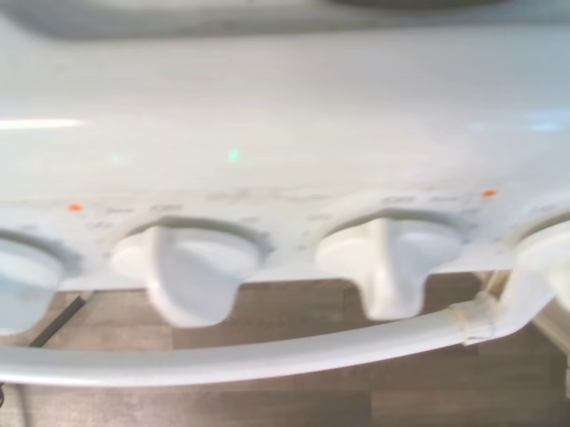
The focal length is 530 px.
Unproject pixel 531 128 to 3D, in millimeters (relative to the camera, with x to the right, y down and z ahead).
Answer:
(58, -22, 131)

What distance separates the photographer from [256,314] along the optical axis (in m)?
1.073

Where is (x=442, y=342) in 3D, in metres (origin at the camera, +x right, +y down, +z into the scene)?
(0.077, 0.064, 0.275)

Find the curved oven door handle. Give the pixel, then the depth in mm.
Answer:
(267, 356), 279 mm

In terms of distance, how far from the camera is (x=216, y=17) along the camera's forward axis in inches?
5.36

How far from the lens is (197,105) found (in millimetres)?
126

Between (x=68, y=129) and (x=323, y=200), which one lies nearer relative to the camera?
(x=68, y=129)

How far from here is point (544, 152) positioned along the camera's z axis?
0.454 ft

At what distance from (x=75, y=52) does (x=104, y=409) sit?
3.643 ft

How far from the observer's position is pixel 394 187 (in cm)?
15.4

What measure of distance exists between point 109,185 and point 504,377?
1102 mm

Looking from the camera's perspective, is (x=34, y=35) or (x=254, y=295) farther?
(x=254, y=295)

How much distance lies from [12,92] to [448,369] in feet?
3.548

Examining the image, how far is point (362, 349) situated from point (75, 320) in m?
0.936

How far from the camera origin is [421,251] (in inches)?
6.79

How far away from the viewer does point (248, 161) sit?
0.449 feet

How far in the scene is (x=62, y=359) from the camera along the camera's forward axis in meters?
0.283

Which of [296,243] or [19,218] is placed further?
[296,243]
